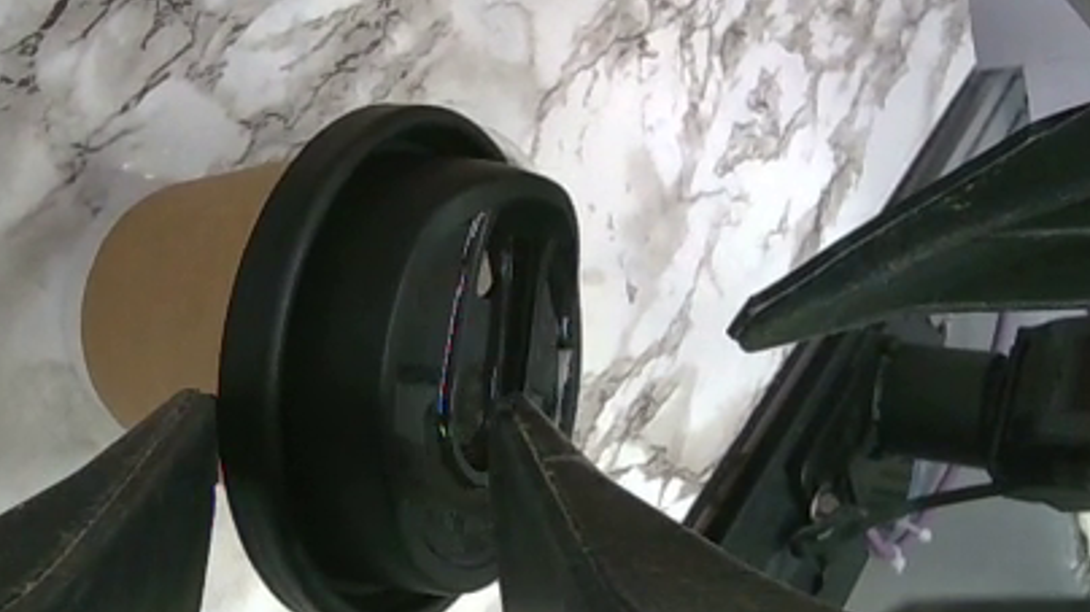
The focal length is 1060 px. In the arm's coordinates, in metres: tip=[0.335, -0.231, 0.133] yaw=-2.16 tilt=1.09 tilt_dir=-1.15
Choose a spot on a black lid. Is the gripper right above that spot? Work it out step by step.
Black lid: at (408, 270)
Where the gripper would land: (350, 415)
Gap right in the picture ≈ 0.005 m
Gap up in the picture ≈ 0.020 m
Picture right, in the arm's axes = (cos(yaw), sin(yaw)) = (cos(-2.16), sin(-2.16)) = (-0.556, -0.831)
Picture up, in the arm's axes = (-sin(yaw), cos(yaw)) = (0.831, -0.556)
Move = gap right · picture right + gap up · picture up = 0.005 · (-0.556, -0.831) + 0.020 · (0.831, -0.556) = (0.014, -0.015) m
Goal = tip + move = (0.335, -0.231) + (0.014, -0.015) = (0.349, -0.246) m
Length of the move = √(0.014² + (-0.015)²) = 0.021 m
Lined up (within 0.02 m)? 0.021 ≥ 0.02, so no
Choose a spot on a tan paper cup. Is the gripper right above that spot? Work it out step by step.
Tan paper cup: at (163, 270)
Where the gripper would land: (350, 415)
Gap right in the picture ≈ 0.017 m (as if seen from straight overhead; perspective puts the point's pixel left of the landing spot)
Gap up in the picture ≈ 0.019 m
Picture right, in the arm's axes = (cos(yaw), sin(yaw)) = (cos(-2.16), sin(-2.16)) = (-0.556, -0.831)
Picture up, in the arm's axes = (-sin(yaw), cos(yaw)) = (0.831, -0.556)
Move = gap right · picture right + gap up · picture up = 0.017 · (-0.556, -0.831) + 0.019 · (0.831, -0.556) = (0.006, -0.025) m
Goal = tip + move = (0.335, -0.231) + (0.006, -0.025) = (0.341, -0.256) m
Length of the move = √(0.006² + (-0.025)²) = 0.026 m
Lined up (within 0.02 m)? 0.026 ≥ 0.02, so no
